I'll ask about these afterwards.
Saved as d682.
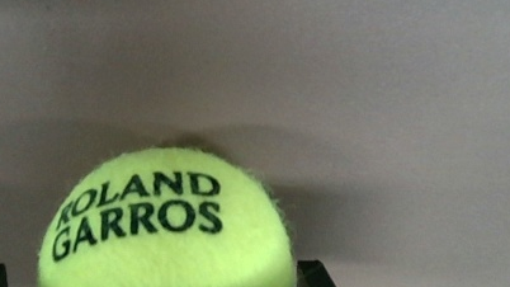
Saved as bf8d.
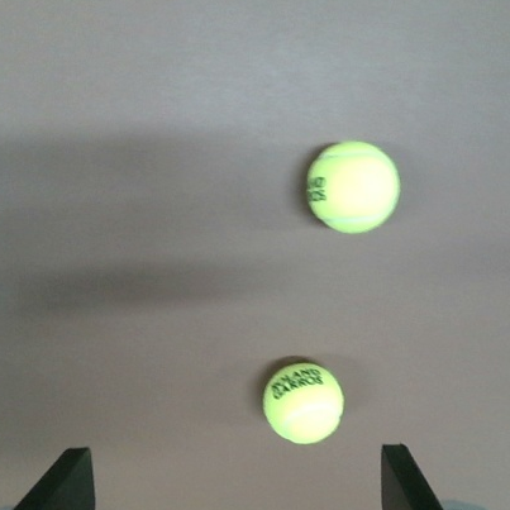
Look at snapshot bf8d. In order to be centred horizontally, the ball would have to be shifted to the left.
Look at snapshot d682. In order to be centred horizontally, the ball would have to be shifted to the right.
